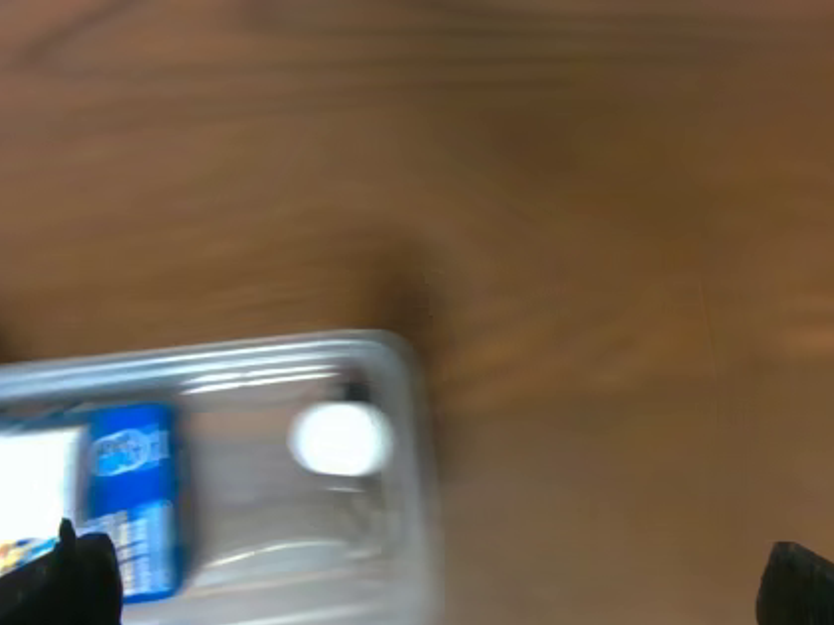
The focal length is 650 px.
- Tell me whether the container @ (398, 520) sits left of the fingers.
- Yes.
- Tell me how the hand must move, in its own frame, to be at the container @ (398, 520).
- Left by 1.0 in, down by 6.6 in and forward by 8.8 in.
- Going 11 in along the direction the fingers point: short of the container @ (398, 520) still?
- No.
